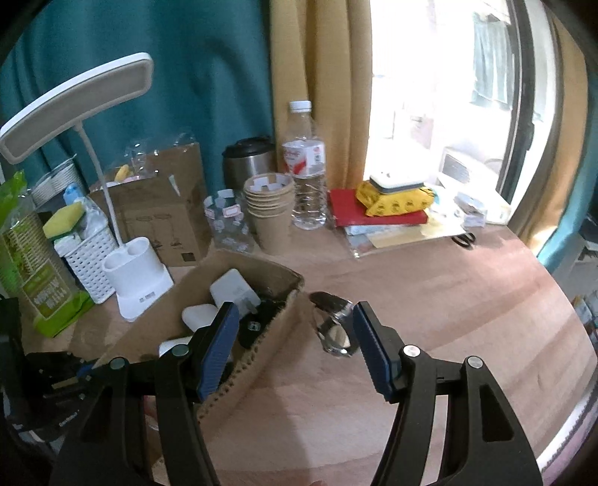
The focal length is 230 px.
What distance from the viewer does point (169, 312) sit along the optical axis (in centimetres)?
23.1

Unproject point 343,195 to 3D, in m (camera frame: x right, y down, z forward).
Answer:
(0.092, -0.094, 0.432)

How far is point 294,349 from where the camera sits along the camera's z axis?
0.799 ft

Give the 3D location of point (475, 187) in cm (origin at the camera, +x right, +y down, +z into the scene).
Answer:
(42.3, -13.3, 40.6)

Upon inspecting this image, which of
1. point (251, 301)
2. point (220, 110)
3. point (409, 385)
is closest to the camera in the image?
point (409, 385)

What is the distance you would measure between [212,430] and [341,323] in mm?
166

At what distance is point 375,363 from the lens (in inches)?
3.08

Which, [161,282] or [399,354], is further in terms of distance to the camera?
[161,282]

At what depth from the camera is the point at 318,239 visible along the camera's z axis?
39.8 centimetres

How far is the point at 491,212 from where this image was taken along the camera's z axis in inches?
14.60

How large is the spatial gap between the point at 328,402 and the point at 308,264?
20.6 centimetres

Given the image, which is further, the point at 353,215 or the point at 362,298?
the point at 353,215

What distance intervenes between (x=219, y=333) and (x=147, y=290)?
290mm

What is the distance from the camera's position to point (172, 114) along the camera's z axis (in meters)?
0.337

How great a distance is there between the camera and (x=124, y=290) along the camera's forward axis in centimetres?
27.8

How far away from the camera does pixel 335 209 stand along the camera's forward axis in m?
0.401

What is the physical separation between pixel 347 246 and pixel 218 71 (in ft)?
1.186
